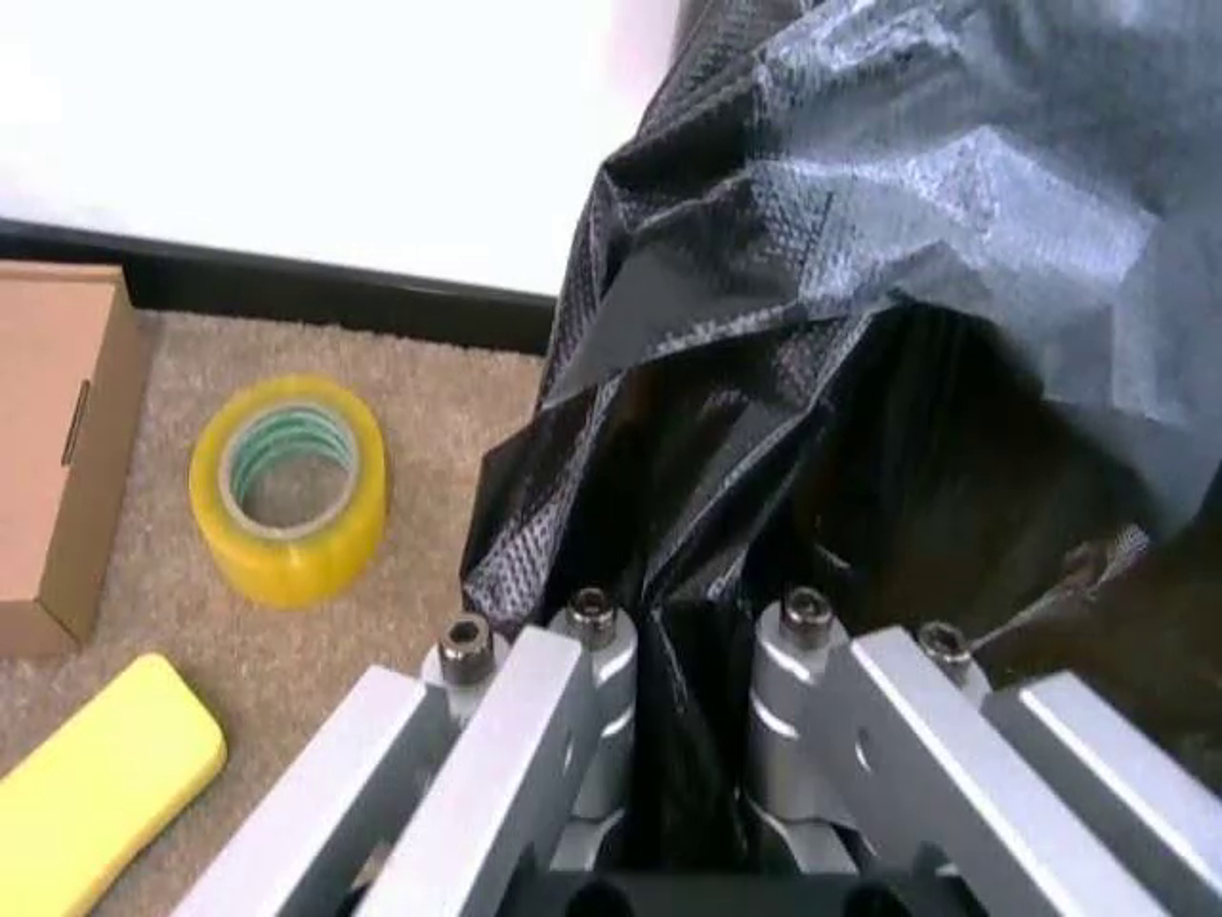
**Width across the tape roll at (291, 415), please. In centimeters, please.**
About 12.1 centimeters

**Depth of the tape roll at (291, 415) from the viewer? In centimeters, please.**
About 44.0 centimeters

